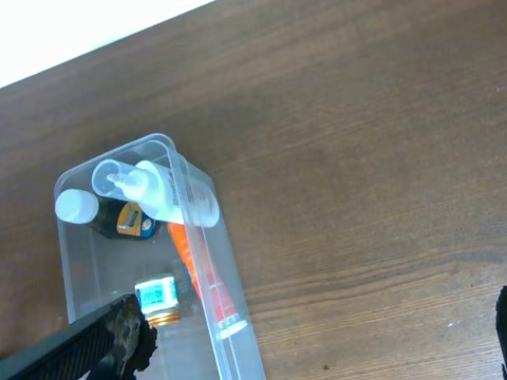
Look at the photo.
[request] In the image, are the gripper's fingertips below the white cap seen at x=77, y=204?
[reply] Yes.
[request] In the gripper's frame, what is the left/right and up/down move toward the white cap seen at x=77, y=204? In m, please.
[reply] Shift 0.207 m left and 0.069 m down.
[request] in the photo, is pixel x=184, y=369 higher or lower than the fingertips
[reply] Pixel x=184, y=369 is lower in the photo.
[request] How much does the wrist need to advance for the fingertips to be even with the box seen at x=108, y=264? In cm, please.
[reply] 24.3 cm along the approach axis.
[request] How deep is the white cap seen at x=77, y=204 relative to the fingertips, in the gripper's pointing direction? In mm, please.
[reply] Something like 200 mm.
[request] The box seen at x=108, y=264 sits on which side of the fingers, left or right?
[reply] Hmm, left.
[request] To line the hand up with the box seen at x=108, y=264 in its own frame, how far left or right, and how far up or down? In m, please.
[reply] Move 0.226 m left and 0.168 m down.
